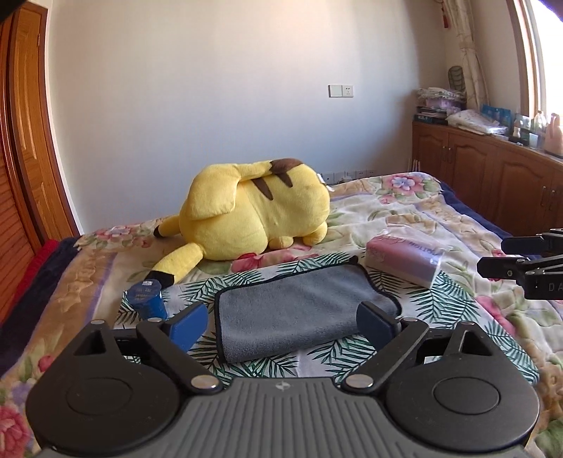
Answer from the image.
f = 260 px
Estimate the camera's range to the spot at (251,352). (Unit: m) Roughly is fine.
0.33 m.
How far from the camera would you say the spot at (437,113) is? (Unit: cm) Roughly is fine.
133 cm.
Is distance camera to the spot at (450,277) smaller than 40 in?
Yes.
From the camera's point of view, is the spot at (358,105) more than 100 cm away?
Yes.
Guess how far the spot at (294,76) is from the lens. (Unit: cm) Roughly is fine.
131 cm.
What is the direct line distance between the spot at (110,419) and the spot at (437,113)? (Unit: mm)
1871 mm.
